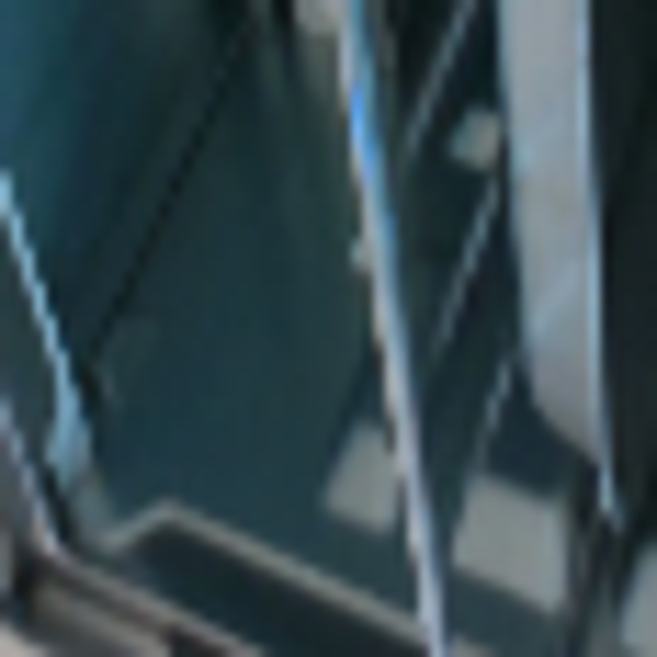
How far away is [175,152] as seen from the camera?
0.778 ft

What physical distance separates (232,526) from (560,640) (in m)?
0.049

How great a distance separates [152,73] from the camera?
0.230 m

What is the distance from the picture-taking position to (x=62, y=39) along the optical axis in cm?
20.6

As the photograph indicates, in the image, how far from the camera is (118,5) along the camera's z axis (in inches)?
8.56

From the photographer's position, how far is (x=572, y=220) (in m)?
0.161

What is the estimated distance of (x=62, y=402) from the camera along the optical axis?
0.208 metres

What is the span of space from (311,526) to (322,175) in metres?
0.049

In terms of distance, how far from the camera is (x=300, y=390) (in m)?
0.216

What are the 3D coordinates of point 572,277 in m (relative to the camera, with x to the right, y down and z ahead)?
(0.029, -0.005, 0.166)

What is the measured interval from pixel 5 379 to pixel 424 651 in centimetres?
6.4

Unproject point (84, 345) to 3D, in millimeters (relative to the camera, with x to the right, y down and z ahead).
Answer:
(-39, 2, 222)

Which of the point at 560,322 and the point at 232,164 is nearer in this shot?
the point at 560,322

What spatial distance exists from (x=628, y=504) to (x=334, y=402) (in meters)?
0.046

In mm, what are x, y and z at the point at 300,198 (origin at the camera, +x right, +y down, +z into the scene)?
(-5, -16, 232)

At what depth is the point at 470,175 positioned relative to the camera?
0.230 metres

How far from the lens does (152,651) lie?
212mm

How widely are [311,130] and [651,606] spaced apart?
3.28 inches
